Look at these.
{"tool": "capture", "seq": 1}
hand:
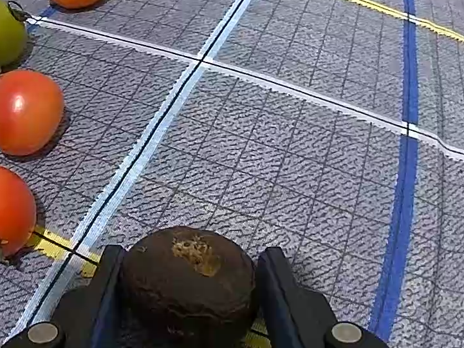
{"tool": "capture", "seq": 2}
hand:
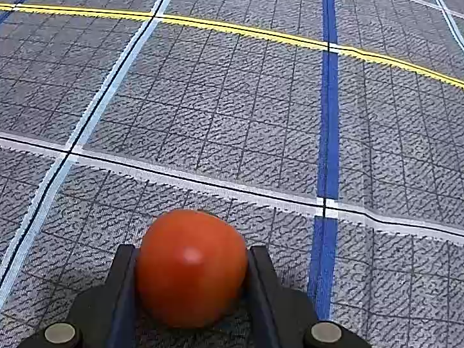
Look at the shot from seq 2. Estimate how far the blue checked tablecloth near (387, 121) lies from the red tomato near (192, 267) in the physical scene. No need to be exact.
roughly 13 centimeters
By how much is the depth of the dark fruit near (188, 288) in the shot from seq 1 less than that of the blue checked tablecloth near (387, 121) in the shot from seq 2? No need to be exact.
8 centimeters
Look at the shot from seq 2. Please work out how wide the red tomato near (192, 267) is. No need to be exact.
roughly 3 centimeters
